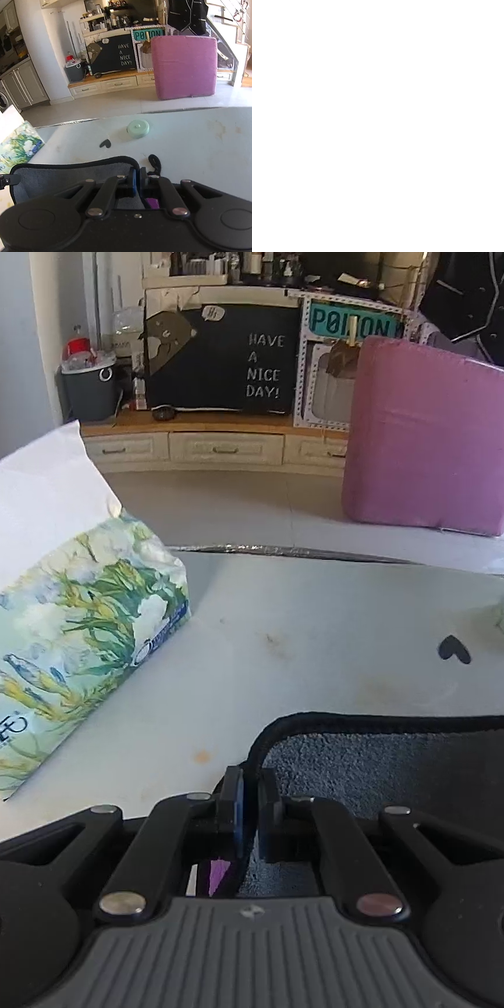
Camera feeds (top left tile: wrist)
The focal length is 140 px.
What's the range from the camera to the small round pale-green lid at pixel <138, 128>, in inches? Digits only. 12.5
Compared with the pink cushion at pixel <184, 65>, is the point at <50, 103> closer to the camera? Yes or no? no
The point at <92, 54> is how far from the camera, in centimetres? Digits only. 166.5
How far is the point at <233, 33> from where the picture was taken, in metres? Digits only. 1.125
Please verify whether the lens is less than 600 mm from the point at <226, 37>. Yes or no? no
